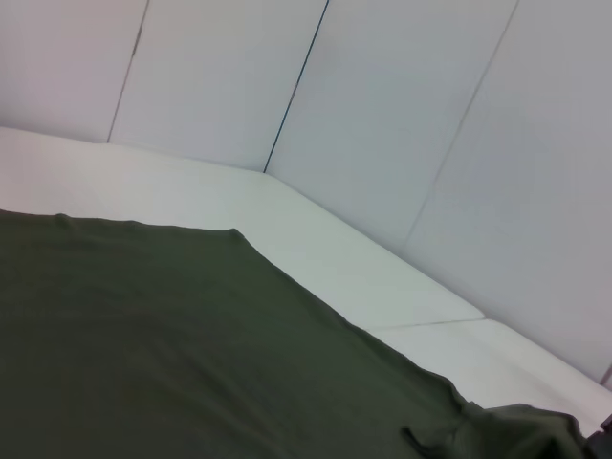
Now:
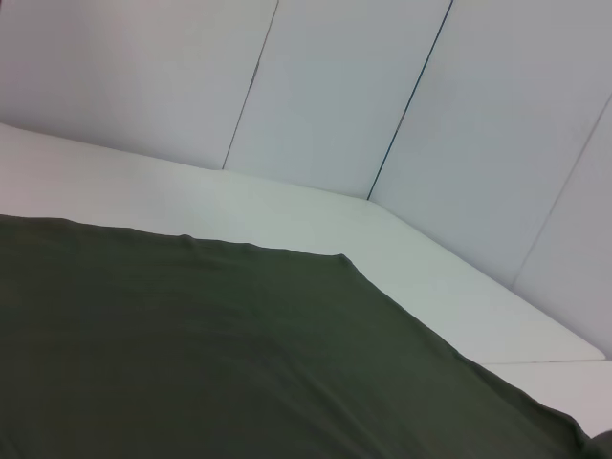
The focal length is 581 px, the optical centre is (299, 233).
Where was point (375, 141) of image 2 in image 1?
[269, 112]
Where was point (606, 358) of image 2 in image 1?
[485, 316]
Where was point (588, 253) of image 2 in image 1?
[468, 220]
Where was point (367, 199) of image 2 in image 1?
[263, 172]
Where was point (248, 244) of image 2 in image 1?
[132, 221]
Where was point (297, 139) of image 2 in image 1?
[188, 109]
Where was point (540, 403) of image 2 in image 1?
[419, 366]
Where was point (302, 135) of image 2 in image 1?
[193, 105]
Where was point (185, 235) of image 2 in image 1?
[60, 214]
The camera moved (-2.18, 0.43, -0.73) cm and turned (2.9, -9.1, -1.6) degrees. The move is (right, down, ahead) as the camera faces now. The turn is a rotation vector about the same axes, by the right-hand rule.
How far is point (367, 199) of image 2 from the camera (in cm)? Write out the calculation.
In image 1: (263, 172)
Lens distortion: small
With the camera's turn undone = (263, 172) rotated by (-2.9, 9.1, 1.6) degrees = (357, 202)
Shift in x = 357 - 367 = -10 px
Pixels from centre = 357 - 299 = 58 px
Depth = (focal length × move right - pixels from centre × move ahead) / shift = (581 × (-2.18) - 58 × (-0.73)) / (-10) = (-1266.58 - (-42.34)) / (-10) = -1224.24 / (-10) = 122.4 cm
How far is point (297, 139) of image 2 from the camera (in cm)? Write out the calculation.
In image 1: (188, 109)
Lens distortion: small
With the camera's turn undone = (188, 109) rotated by (-2.9, 9.1, 1.6) degrees = (285, 140)
Shift in x = 285 - 297 = -12 px
Pixels from centre = 285 - 299 = -14 px
Depth = (focal length × move right - pixels from centre × move ahead) / shift = (581 × (-2.18) - (-14) × (-0.73)) / (-12) = (-1266.58 - 10.22) / (-12) = -1276.8 / (-12) = 106.4 cm
